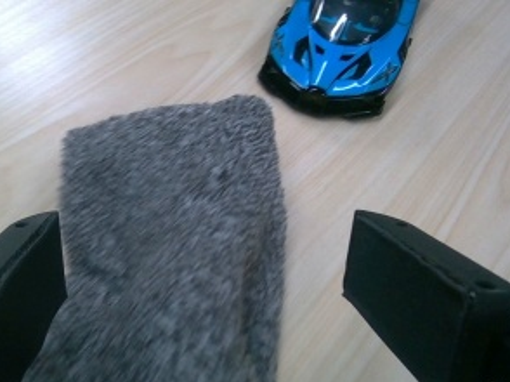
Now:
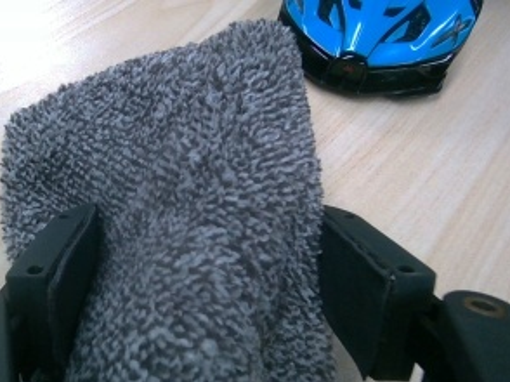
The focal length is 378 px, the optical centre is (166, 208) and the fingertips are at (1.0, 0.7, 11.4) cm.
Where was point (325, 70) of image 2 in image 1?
[298, 98]
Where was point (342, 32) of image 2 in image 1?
[310, 71]
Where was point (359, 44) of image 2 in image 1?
[322, 80]
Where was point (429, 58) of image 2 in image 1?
[370, 91]
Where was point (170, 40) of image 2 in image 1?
[178, 84]
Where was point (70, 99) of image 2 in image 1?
[118, 126]
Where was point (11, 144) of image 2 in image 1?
[71, 151]
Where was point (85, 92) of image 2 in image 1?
[131, 122]
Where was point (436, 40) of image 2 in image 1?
[374, 79]
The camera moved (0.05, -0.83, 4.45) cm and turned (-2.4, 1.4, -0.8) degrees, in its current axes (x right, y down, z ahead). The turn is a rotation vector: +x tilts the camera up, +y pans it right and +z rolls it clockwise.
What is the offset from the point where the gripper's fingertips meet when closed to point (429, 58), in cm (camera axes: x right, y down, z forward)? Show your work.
Match in image 1: (370, 91)
Lens distortion: small
With the camera's turn undone = (370, 91) rotated by (2.4, -1.4, 0.8) degrees = (363, 78)
Parallax in x = 363 − 429 = -66 px
Pixels from centre = 363 − 166 = 197 px
Depth = (focal length × move right − pixels from centre × move ahead) / parallax = (378 × 0.05 − 197 × 4.45) / (-66) = (18.9 − 876.65) / (-66) = -857.75 / (-66) = 13.0 cm
Right of the camera = (x − centre x) × depth / focal length = (429 − 166) × 13.0 / 378 = 9.0 cm
Down from the camera = (y − centre y) × depth / focal length = (58 − 208) × 13.0 / 378 = -5.2 cm
From the fingertips = (right, down, depth) − fingertips = (9.0, -5.2, 13.0) − (1.0, 0.7, 11.4) = (8.0, -5.9, 1.6) cm
Would closing now pinch that exact spot? no
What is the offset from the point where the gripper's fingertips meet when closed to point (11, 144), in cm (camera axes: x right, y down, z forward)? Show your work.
Match in image 1: (71, 151)
Lens distortion: small
With the camera's turn undone = (71, 151) rotated by (2.4, -1.4, 0.8) degrees = (61, 133)
Parallax in x = 61 − 11 = 50 px
Pixels from centre = 61 − 166 = -105 px
Depth = (focal length × move right − pixels from centre × move ahead) / parallax = (378 × 0.05 − (-105) × 4.45) / 50 = (18.9 − (-467.25)) / 50 = 486.15 / 50 = 9.7 cm
Right of the camera = (x − centre x) × depth / focal length = (11 − 166) × 9.7 / 378 = -4.0 cm
Down from the camera = (y − centre y) × depth / focal length = (144 − 208) × 9.7 / 378 = -1.6 cm
From the fingertips = (right, down, depth) − fingertips = (-4.0, -1.6, 9.7) − (1.0, 0.7, 11.4) = (-5.0, -2.3, -1.7) cm
Would closing now pinch that exact spot? no
